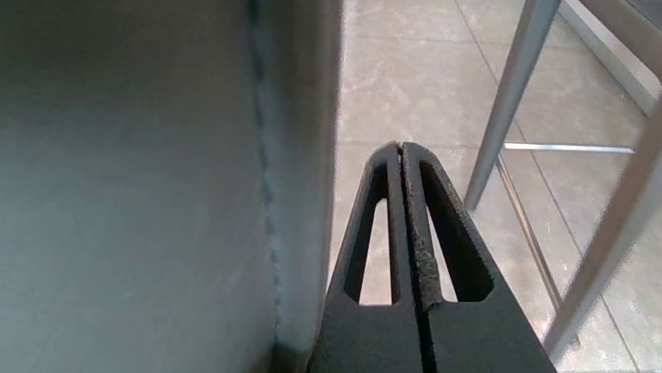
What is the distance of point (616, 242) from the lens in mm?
572

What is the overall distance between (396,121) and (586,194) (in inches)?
20.45

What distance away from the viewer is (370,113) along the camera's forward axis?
1.362 metres

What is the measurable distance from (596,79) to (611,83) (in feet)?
0.168

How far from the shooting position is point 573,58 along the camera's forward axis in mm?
1664

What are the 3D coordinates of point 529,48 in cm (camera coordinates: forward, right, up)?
(82.4, 34.5, 23.9)

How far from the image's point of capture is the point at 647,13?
0.514 m

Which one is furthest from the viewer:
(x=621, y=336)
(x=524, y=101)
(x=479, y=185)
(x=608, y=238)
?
(x=524, y=101)

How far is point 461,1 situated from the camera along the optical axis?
198.5cm

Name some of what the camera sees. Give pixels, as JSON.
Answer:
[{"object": "backrest", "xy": [101, 164]}]

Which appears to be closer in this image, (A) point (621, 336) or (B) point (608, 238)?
(B) point (608, 238)

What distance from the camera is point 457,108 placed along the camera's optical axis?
1405 mm

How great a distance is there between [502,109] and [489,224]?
0.920 feet

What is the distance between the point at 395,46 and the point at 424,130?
476mm

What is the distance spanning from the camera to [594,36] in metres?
1.682

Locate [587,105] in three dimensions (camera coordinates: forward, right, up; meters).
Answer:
(1.458, 0.794, 0.252)

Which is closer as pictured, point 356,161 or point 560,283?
point 560,283

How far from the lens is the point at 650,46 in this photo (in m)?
0.502
